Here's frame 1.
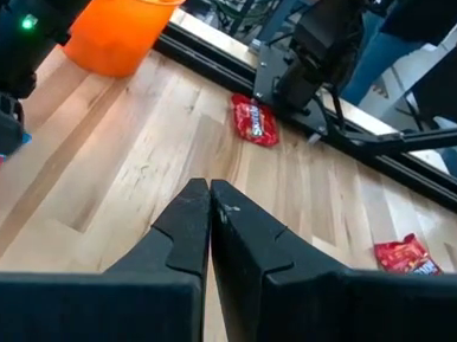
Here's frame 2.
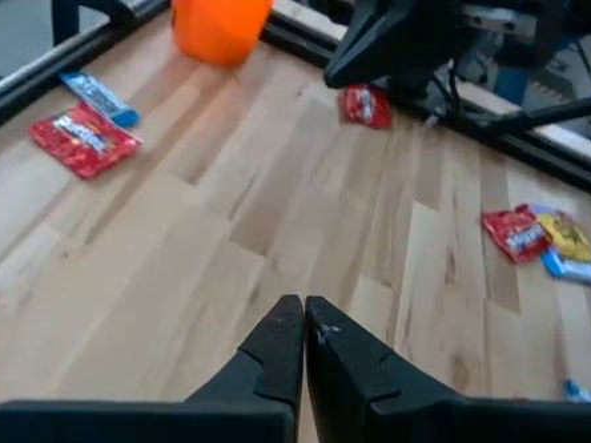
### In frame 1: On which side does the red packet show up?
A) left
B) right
B) right

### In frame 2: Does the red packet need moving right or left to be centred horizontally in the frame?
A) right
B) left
A) right

